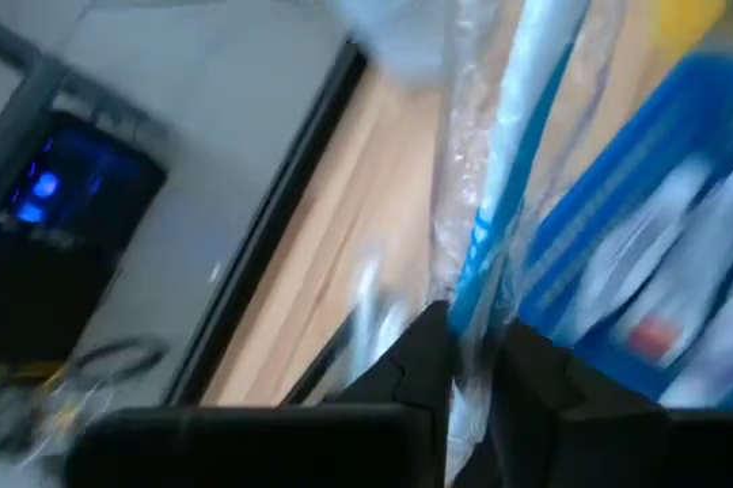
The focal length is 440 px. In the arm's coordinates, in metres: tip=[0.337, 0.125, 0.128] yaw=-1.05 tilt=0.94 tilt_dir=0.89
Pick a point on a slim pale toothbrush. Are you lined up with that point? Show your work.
Slim pale toothbrush: at (511, 178)
Going straight down, the gripper lands at: (567, 401)
Gap right in the picture ~ 0.023 m (as if seen from straight overhead; perspective puts the point's pixel left of the landing spot)
Gap up in the picture ~ 0.016 m
Picture right, in the arm's axes = (cos(yaw), sin(yaw)) = (cos(-1.05), sin(-1.05)) = (0.498, -0.867)
Picture up, in the arm's axes = (-sin(yaw), cos(yaw)) = (0.867, 0.498)
Move = gap right * picture right + gap up * picture up = 0.023 * (0.498, -0.867) + 0.016 * (0.867, 0.498) = (0.025, -0.012) m
Goal = tip + move = (0.337, 0.125) + (0.025, -0.012) = (0.362, 0.113) m
Distance to move = sqrt(0.025**2 + (-0.012)**2) = 0.028 m
Lined up (within 0.02 m)? 0.028 >= 0.02, so no
